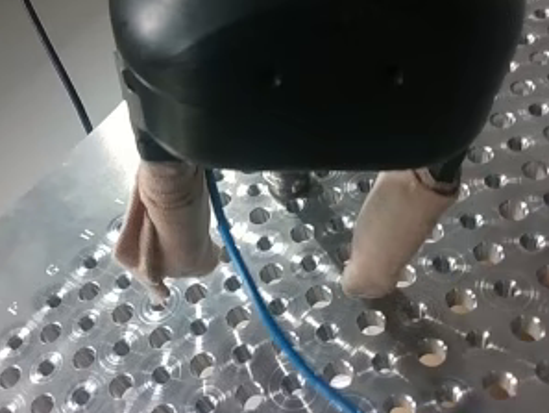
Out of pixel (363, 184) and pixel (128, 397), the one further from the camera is pixel (363, 184).
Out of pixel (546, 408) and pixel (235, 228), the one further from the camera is pixel (235, 228).
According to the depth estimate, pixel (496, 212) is 19.5 cm from the camera.
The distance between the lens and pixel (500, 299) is 17.4 cm.
